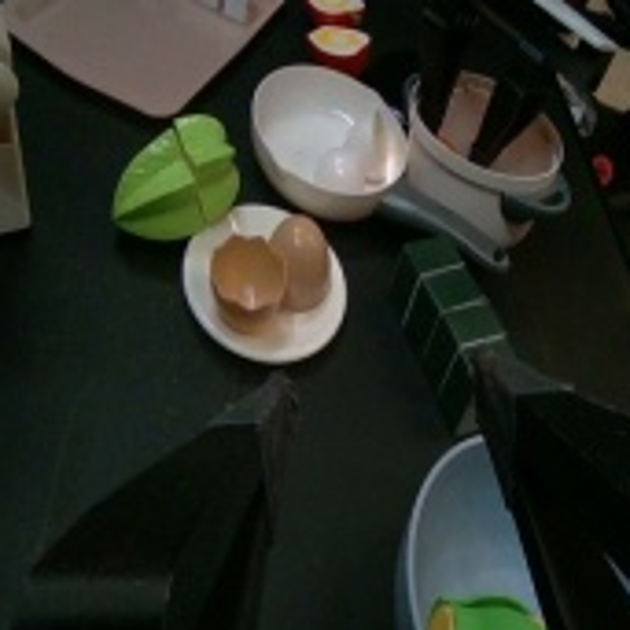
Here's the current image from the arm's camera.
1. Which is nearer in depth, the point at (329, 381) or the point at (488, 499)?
point at (488, 499)
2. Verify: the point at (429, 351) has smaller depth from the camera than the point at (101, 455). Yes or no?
No.
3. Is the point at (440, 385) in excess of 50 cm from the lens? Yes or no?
No.
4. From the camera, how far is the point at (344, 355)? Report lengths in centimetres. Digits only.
36.9
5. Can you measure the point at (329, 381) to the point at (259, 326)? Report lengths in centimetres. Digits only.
4.9
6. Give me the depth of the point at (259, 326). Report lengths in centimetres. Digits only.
35.2
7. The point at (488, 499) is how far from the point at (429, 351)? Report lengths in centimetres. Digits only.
9.5
